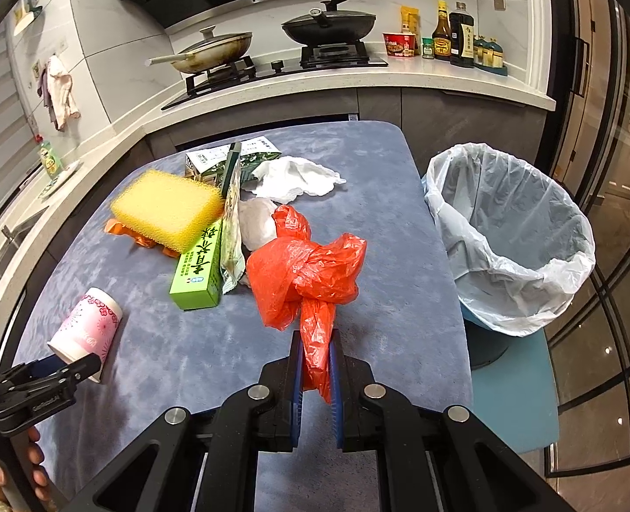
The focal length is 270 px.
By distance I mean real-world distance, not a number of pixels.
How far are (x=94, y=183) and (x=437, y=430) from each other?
803mm

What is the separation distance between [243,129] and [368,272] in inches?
26.83

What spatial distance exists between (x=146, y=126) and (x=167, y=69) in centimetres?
53.0

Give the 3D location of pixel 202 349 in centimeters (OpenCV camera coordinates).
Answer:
(-9.6, 7.8, 20.7)

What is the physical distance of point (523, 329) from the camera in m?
0.224

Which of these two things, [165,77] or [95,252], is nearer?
[95,252]

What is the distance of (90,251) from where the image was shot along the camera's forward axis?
0.364m

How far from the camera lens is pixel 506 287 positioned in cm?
21.7

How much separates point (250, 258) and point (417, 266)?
0.496 ft

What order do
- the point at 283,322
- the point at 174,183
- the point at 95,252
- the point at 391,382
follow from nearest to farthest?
the point at 283,322
the point at 391,382
the point at 174,183
the point at 95,252

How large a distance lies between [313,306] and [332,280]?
0.047 feet

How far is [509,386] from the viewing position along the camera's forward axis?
35.2 centimetres

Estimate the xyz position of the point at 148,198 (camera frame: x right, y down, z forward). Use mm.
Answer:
(-182, -65, 253)

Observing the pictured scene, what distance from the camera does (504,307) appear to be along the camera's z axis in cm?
23.0

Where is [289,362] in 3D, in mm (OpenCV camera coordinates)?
(-10, 39, 94)

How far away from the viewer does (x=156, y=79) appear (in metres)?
0.850

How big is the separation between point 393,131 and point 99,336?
51.5 centimetres

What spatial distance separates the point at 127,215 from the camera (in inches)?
9.48

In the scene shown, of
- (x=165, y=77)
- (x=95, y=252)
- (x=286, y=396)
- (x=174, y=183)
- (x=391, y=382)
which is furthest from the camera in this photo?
(x=165, y=77)

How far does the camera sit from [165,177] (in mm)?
275

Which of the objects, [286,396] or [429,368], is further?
[429,368]

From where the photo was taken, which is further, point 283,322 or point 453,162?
point 453,162

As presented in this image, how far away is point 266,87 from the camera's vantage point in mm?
613
